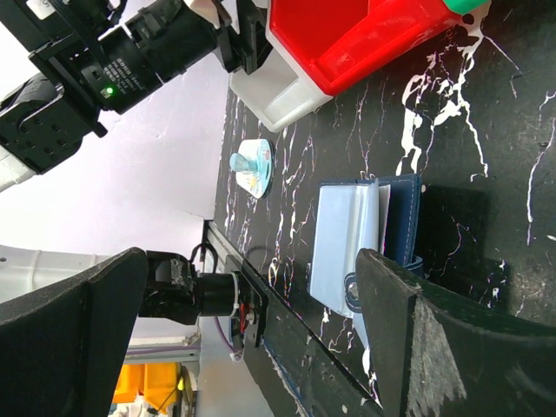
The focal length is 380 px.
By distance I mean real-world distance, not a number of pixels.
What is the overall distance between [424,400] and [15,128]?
34.3cm

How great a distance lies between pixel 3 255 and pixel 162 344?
47.4cm

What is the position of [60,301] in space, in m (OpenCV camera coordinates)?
(-0.052, 0.022, 0.088)

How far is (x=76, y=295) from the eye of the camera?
94mm

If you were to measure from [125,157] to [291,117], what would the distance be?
1.669 feet

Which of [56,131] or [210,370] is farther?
[210,370]

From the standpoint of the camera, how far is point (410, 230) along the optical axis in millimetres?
196

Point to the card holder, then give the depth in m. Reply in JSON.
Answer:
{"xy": [351, 234], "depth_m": 0.273}

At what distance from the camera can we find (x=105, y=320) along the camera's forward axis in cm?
11.0

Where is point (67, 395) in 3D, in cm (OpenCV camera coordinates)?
(-5.1, 4.5, 8.9)

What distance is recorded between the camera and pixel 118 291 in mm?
121

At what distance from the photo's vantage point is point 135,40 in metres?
0.296

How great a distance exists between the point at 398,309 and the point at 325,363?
24.4cm

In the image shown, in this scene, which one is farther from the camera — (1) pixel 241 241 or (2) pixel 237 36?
(1) pixel 241 241

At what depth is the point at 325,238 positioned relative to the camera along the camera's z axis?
30.7 cm

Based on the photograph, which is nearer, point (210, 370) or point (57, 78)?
point (57, 78)

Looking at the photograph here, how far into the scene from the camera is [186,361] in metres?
0.845

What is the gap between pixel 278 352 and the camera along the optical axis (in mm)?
422
